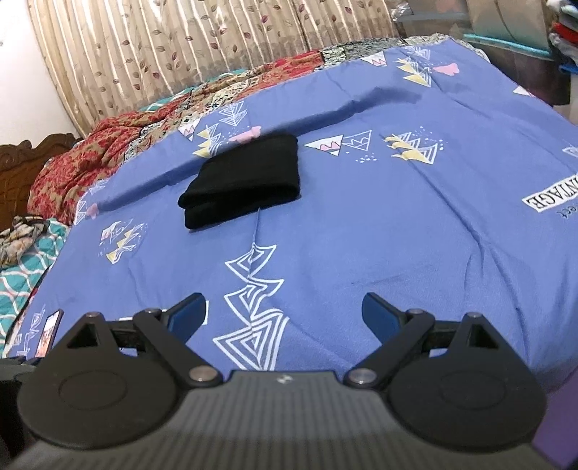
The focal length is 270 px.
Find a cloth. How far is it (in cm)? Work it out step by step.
Position in the image: (255, 175)
Edges: (179, 198), (297, 162)
Apparent span = √((297 - 179)² + (198 - 162)²) = 123 px
True span ≈ 20.8 cm
Depth = focal length · true span / apparent span = 270 · 20.8 / 123 = 45.7 cm
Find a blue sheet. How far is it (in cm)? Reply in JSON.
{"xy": [440, 185], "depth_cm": 30.4}
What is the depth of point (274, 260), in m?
0.324
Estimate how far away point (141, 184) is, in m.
0.694
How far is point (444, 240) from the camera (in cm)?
24.3
